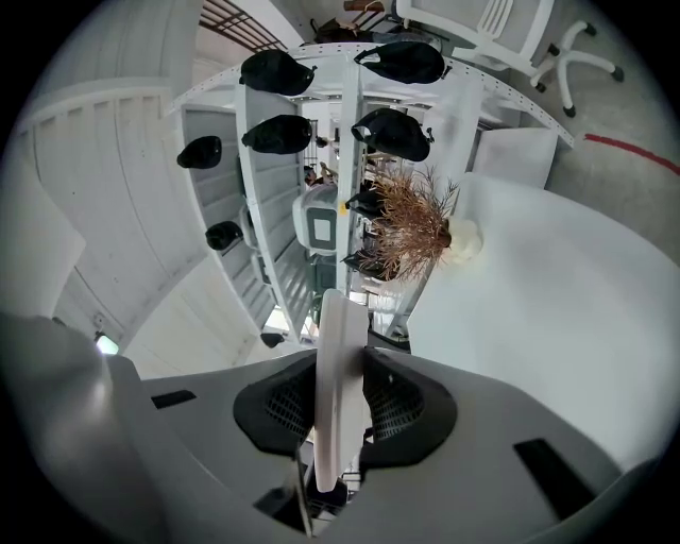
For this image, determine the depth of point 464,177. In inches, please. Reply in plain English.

The camera is separated from point 464,177 by 13.5 inches.

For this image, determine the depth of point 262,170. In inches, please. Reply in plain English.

The camera is separated from point 262,170 by 25.5 inches.

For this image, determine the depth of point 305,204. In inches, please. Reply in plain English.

The camera is separated from point 305,204 by 27.1 inches.

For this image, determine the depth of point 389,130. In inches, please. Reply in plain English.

The camera is separated from point 389,130 by 13.9 inches.

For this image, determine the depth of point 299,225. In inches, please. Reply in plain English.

The camera is separated from point 299,225 by 30.4 inches.

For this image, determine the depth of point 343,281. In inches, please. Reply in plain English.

The camera is separated from point 343,281 by 33.5 inches.

